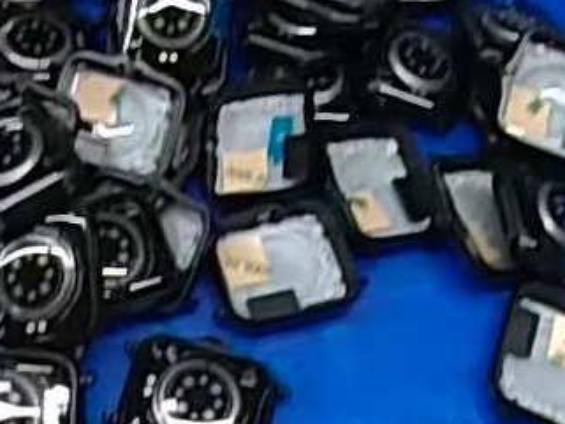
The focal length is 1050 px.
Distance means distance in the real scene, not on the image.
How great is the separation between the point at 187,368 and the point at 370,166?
0.316 feet

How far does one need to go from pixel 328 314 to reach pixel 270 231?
0.032 m

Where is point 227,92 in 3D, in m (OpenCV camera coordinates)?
(-0.018, -0.041, 0.357)

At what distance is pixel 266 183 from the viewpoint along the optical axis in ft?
1.122

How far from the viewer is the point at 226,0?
0.356 m

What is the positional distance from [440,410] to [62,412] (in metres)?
0.113

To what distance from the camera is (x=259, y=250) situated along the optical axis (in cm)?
33.5

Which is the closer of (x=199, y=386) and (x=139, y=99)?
(x=199, y=386)

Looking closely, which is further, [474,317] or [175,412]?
[474,317]

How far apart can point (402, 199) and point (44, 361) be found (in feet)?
0.426

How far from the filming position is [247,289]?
32.7cm

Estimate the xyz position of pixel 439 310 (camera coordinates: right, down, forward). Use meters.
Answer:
(0.048, 0.030, 0.338)

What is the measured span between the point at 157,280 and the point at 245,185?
0.162ft

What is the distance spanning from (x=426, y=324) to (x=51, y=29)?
0.502 ft

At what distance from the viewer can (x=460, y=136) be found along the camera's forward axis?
0.369 meters

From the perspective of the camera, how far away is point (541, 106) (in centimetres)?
37.0

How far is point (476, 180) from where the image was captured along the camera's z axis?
1.170 feet

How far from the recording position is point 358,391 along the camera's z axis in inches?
12.78

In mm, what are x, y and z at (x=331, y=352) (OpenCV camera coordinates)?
(14, 42, 328)

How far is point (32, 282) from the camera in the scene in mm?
290

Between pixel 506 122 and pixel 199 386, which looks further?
pixel 506 122
